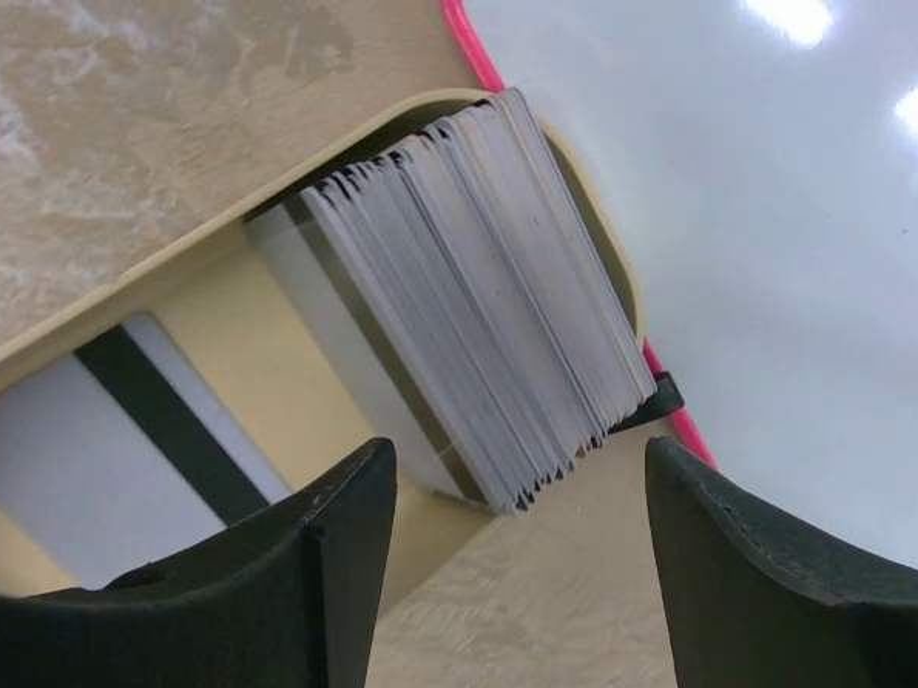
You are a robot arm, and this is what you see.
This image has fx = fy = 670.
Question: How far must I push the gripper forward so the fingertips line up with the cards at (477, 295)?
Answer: 27 mm.

